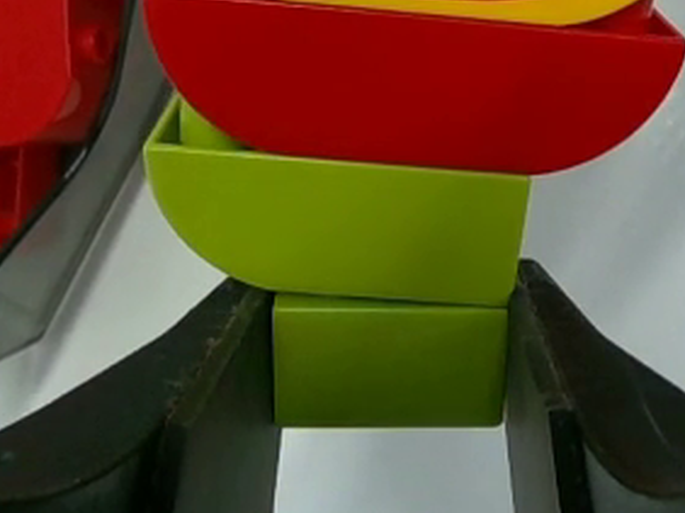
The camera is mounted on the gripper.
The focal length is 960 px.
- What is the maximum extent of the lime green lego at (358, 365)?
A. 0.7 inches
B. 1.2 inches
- B
